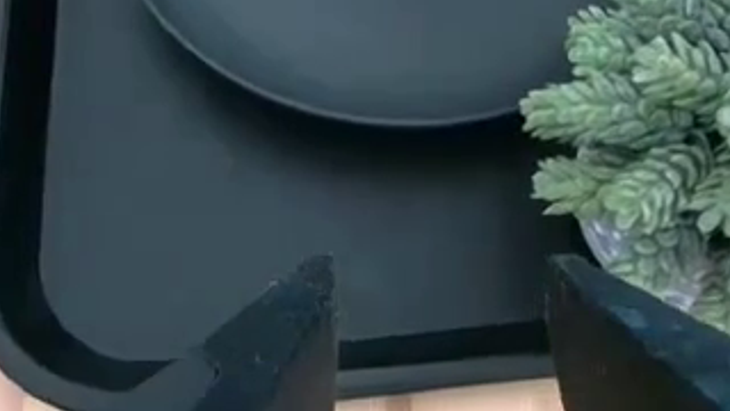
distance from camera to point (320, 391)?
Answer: Roughly 3.6 inches.
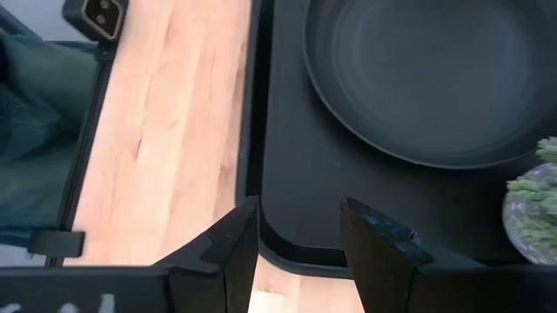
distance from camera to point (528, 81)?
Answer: Roughly 10.0 inches.
